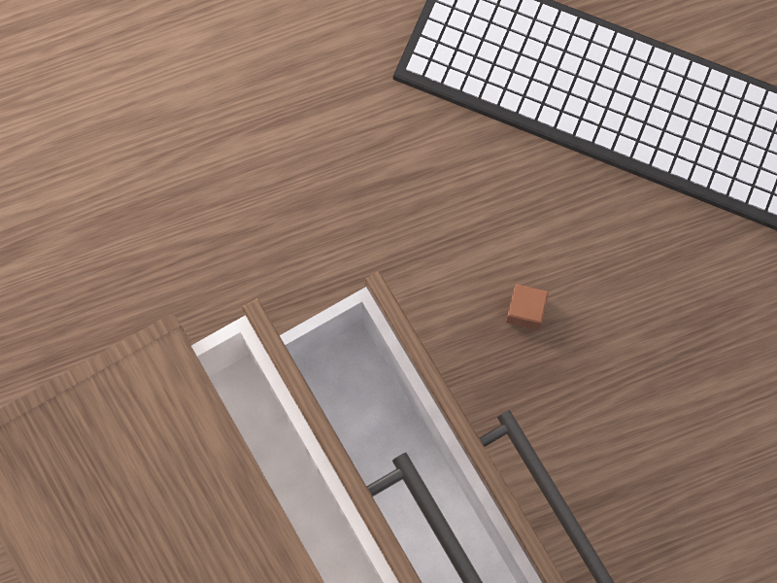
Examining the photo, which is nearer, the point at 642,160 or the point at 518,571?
the point at 518,571

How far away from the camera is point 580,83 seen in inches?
56.82

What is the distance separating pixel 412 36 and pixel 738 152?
12.78 inches

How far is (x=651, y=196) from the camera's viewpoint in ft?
4.709

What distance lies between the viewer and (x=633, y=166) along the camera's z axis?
1.427m

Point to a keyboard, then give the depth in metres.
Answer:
(604, 96), 1.440 metres

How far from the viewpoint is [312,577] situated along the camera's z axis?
0.926 m

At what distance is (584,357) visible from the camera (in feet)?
4.592

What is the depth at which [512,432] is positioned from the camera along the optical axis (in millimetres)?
1107

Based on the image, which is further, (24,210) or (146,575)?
(24,210)

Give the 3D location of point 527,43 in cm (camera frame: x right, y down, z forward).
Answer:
(13.2, -23.5, 145.2)

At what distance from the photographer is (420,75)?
1448mm

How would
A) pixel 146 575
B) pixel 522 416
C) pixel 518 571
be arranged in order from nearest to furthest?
pixel 146 575 → pixel 518 571 → pixel 522 416

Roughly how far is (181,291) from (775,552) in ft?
1.917

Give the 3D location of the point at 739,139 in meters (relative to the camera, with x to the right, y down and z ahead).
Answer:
(0.328, -0.142, 1.434)

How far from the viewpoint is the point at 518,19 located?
4.783ft

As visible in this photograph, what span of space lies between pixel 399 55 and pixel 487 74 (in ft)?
0.287

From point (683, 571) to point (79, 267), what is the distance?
612 mm
